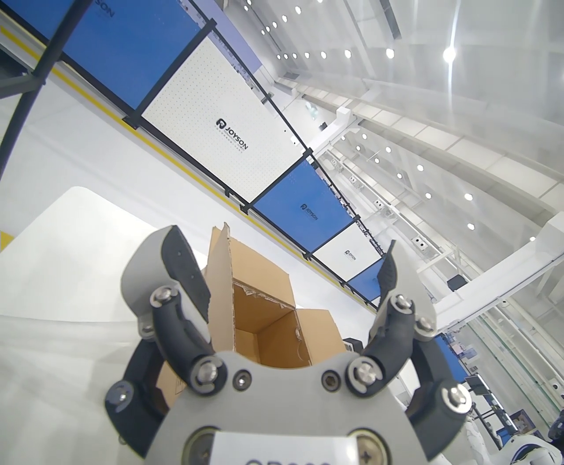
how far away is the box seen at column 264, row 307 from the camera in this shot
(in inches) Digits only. 22.2
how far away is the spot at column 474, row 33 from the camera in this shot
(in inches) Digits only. 144.2
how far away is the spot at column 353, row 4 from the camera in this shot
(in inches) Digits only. 198.2
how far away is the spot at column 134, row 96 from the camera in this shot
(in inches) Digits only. 72.3
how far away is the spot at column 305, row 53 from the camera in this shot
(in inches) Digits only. 303.3
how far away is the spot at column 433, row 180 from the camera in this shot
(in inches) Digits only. 269.0
